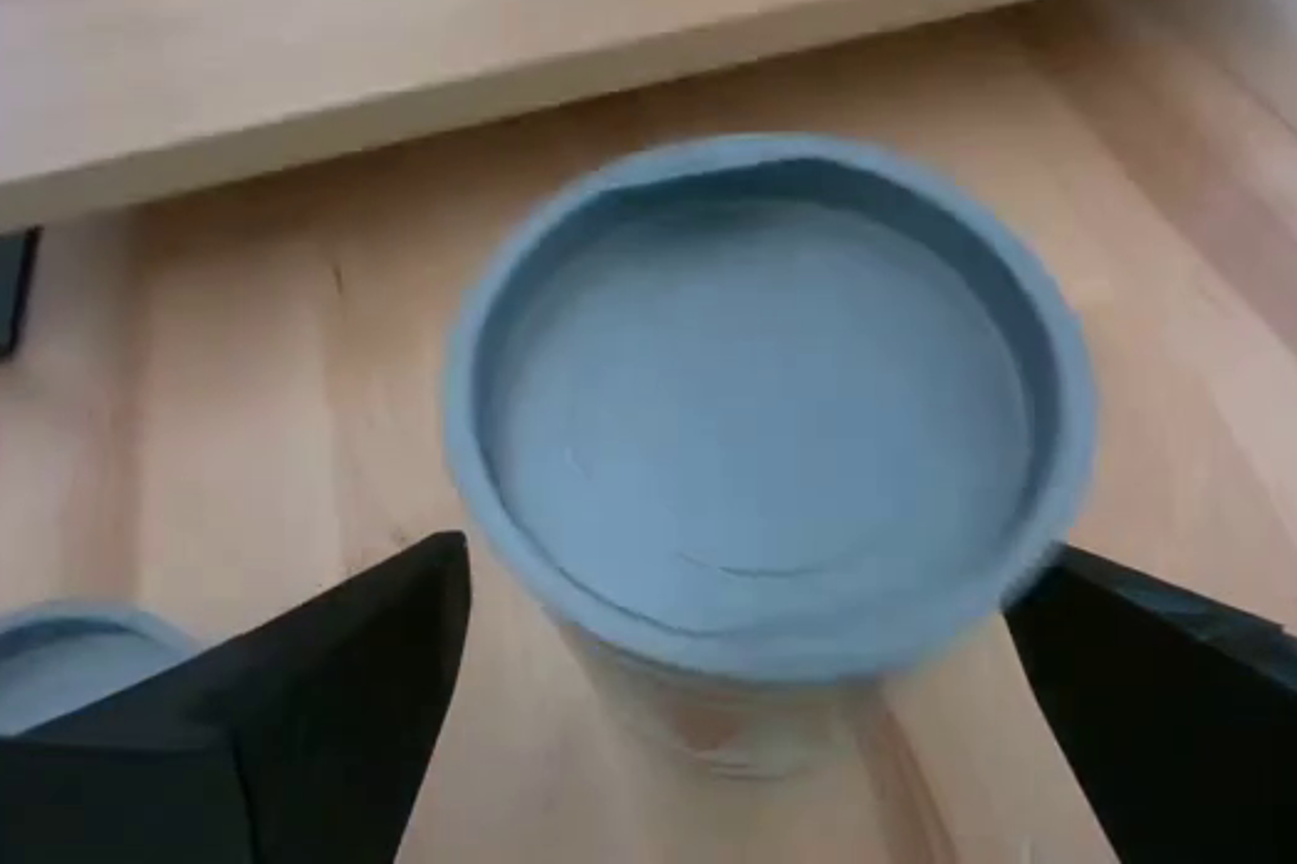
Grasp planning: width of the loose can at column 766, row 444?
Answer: ~64 millimetres
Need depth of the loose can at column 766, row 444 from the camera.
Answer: ~85 millimetres
